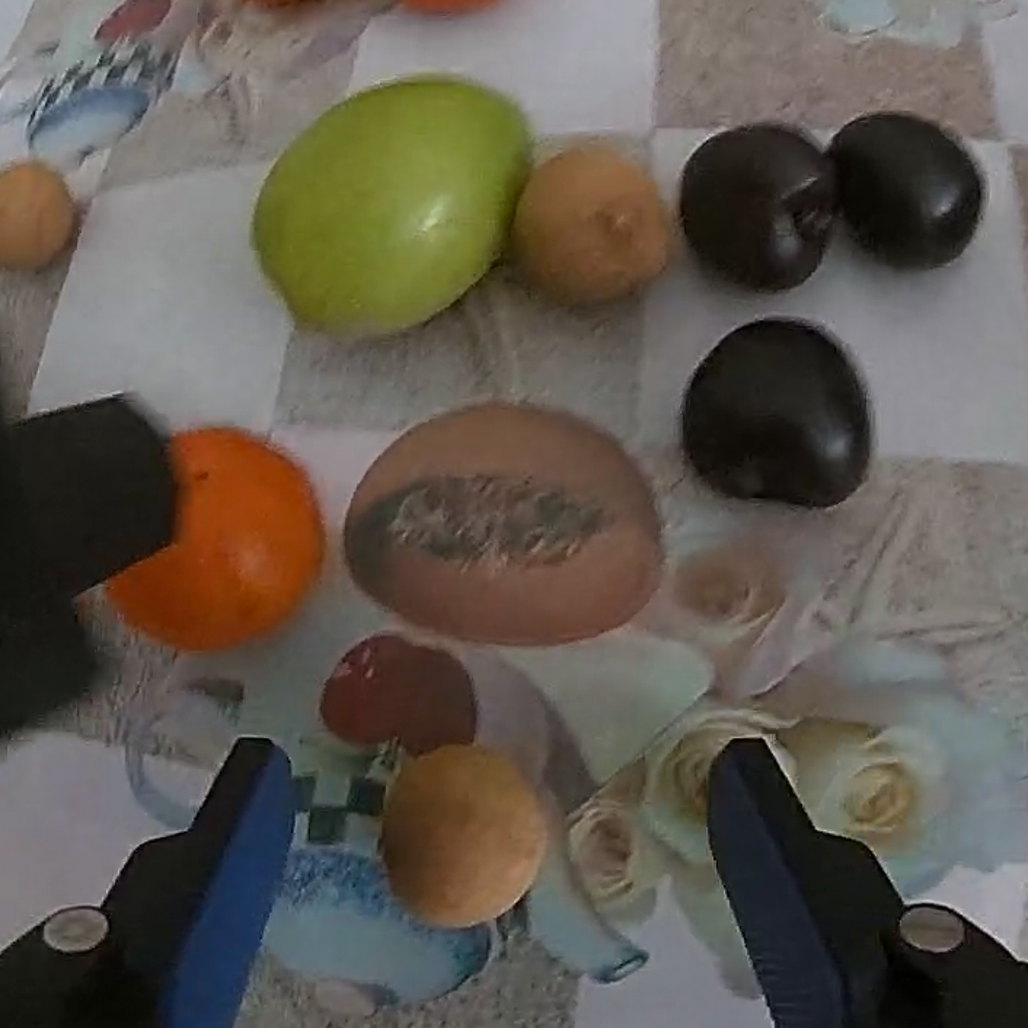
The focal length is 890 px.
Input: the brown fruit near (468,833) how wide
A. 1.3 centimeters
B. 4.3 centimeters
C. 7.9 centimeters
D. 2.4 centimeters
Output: D
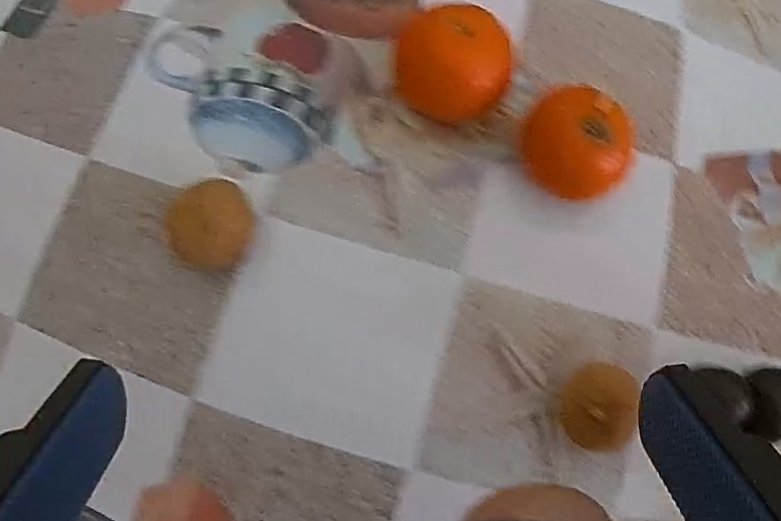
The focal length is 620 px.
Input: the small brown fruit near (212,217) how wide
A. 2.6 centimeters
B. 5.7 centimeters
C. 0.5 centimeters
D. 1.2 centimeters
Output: A
